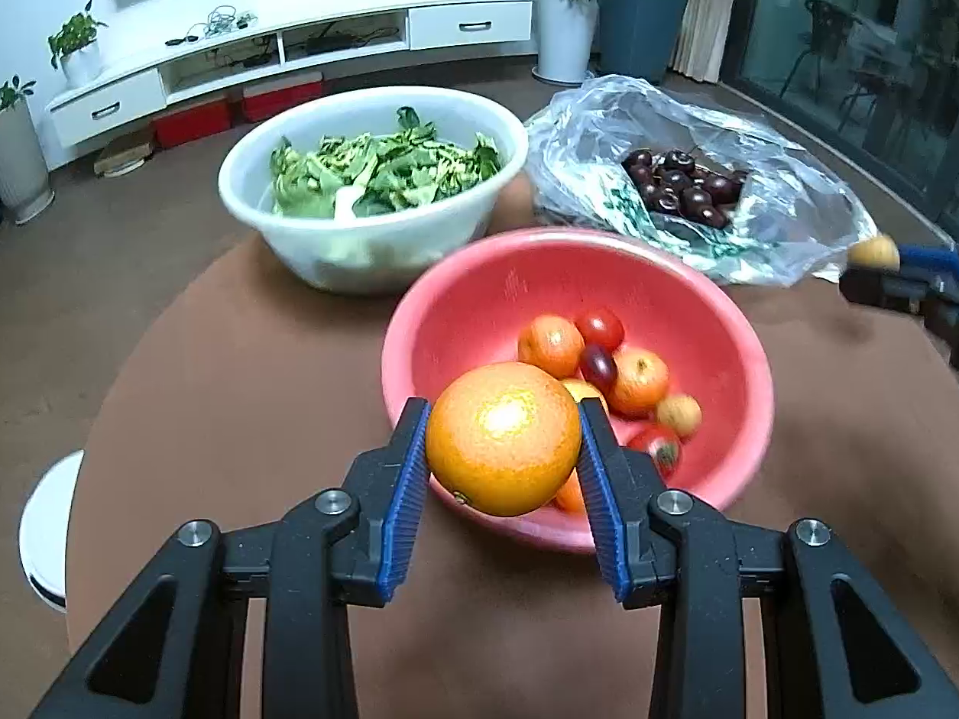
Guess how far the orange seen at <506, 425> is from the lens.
About 9.6 centimeters.

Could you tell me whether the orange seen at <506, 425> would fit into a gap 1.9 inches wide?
Yes.

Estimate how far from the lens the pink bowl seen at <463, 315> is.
About 27.0 centimeters.

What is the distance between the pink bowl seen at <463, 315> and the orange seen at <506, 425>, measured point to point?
About 17.6 centimeters.

